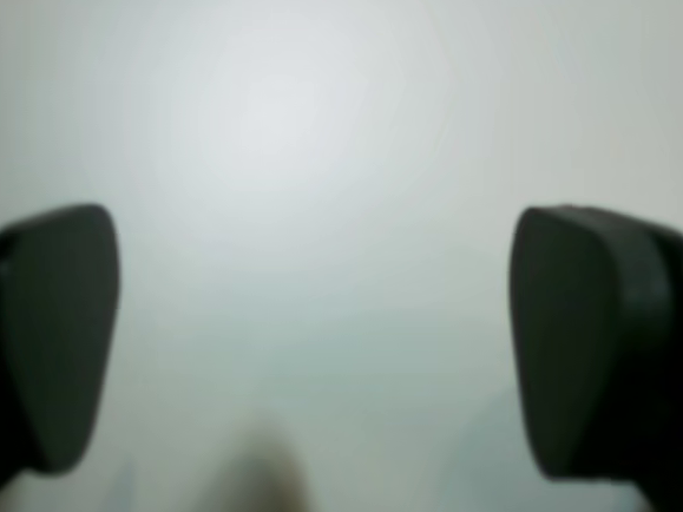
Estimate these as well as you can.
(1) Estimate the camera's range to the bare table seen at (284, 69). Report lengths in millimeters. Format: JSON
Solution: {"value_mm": 203}
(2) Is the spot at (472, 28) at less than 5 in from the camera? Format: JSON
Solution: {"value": false}
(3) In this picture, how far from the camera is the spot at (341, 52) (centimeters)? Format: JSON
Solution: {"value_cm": 21.2}
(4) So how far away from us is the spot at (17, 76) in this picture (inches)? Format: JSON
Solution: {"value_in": 6.9}
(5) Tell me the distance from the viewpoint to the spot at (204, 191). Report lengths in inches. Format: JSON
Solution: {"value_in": 7.3}
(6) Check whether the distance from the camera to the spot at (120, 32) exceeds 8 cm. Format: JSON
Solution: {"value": true}
